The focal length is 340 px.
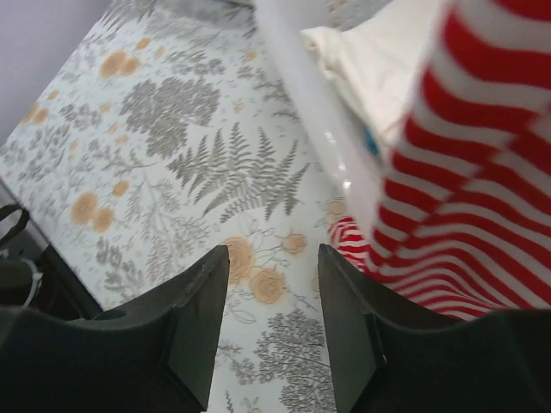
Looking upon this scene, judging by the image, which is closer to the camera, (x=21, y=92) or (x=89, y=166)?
(x=89, y=166)

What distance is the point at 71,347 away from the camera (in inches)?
1.68

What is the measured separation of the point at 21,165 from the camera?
1.568ft

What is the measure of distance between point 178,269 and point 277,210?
0.351ft

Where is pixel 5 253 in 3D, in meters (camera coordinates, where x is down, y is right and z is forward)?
(0.051, -0.320, 0.396)

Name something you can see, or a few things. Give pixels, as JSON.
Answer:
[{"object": "hem", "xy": [469, 198]}]

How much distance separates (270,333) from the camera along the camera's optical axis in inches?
10.04

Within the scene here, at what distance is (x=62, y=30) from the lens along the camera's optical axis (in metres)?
0.546

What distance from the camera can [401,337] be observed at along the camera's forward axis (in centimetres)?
5.1

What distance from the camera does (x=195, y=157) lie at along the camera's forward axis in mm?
347

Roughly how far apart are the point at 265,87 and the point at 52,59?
433 millimetres

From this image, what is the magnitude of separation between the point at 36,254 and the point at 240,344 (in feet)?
0.956

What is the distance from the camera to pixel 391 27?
0.807ft

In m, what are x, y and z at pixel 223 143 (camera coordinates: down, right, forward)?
(-0.067, -0.053, 0.339)

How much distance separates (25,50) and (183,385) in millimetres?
645

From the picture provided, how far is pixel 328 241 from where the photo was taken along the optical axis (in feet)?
0.858

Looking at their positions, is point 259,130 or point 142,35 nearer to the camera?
point 259,130

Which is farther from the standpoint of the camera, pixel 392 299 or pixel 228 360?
pixel 228 360
